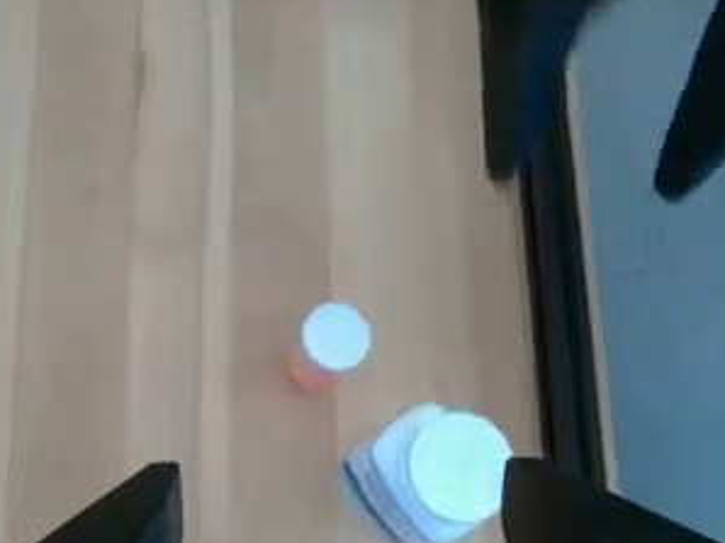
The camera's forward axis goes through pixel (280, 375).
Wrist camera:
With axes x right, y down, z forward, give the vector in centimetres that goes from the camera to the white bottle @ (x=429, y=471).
[5.2, 3.5, 27.7]
